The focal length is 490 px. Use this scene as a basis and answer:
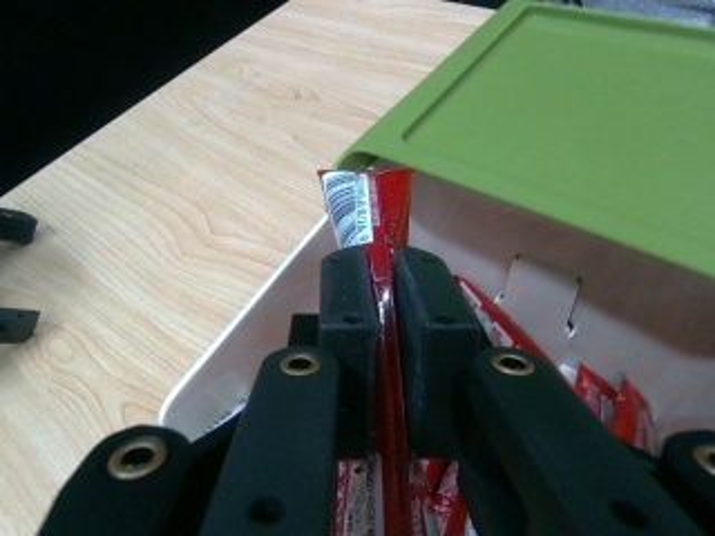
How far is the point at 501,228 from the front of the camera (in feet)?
0.634

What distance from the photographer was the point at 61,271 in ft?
1.072

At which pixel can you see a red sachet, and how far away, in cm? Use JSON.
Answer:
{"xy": [376, 219], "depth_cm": 12.3}

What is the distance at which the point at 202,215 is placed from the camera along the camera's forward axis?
345 mm

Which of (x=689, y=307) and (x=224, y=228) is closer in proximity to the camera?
(x=689, y=307)

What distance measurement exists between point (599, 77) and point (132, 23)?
0.665 meters

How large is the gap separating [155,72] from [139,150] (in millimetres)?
369

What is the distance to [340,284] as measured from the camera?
0.296 feet

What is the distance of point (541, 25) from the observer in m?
0.214

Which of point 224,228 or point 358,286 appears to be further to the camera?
point 224,228

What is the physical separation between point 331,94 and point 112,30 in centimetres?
40.5

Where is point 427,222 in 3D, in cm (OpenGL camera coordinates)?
(3.0, 2.0, -21.3)

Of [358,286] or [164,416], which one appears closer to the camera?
[358,286]

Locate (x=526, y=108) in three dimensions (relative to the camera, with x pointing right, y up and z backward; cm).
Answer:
(6.1, 5.8, -17.9)

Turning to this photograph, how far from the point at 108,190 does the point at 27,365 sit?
0.505 ft

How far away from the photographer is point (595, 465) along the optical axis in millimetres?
54

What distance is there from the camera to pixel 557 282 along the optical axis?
0.192 m

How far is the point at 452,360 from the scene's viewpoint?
0.257 ft
